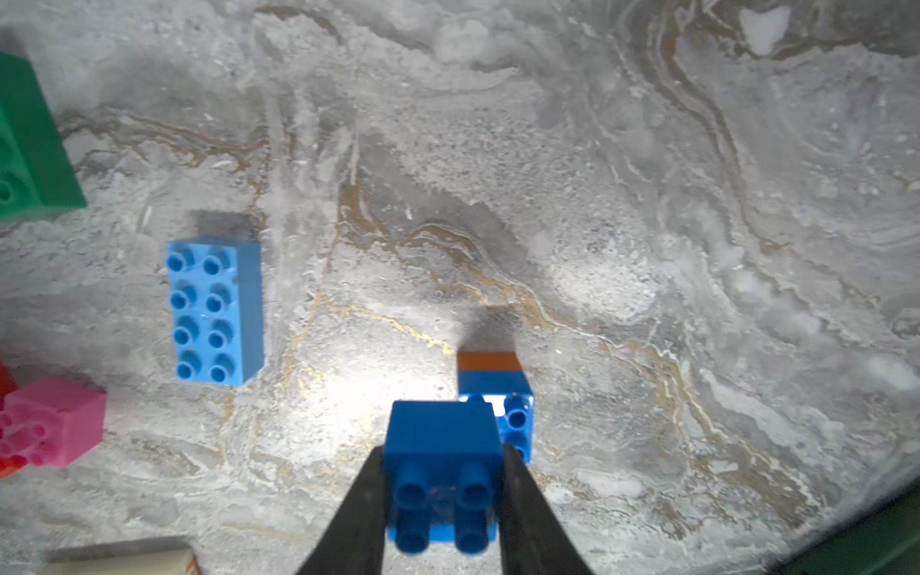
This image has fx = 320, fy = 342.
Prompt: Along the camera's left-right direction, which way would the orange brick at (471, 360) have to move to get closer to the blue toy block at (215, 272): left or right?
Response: left

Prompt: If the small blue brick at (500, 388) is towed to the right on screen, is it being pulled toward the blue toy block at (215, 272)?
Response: no

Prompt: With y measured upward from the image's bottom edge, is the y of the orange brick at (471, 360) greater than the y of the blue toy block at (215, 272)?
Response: no

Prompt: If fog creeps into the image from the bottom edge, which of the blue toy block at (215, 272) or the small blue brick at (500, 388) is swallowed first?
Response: the small blue brick

